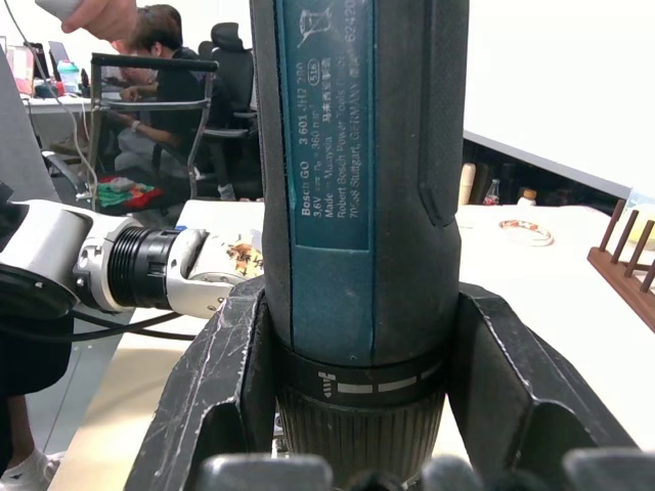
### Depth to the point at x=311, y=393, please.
About 7.5 cm.

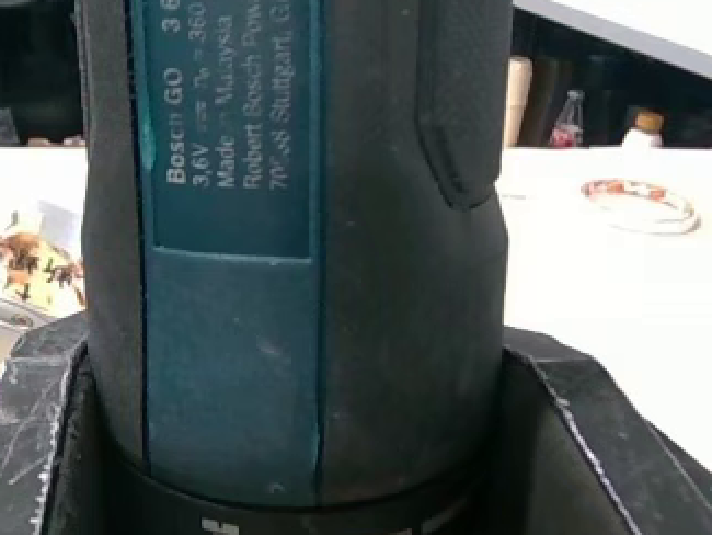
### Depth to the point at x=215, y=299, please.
About 6.6 cm.

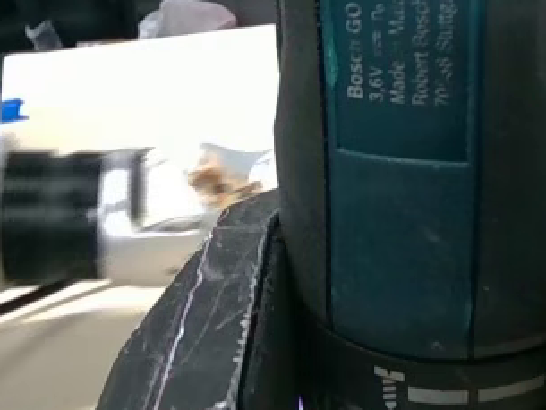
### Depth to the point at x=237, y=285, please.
About 7.1 cm.

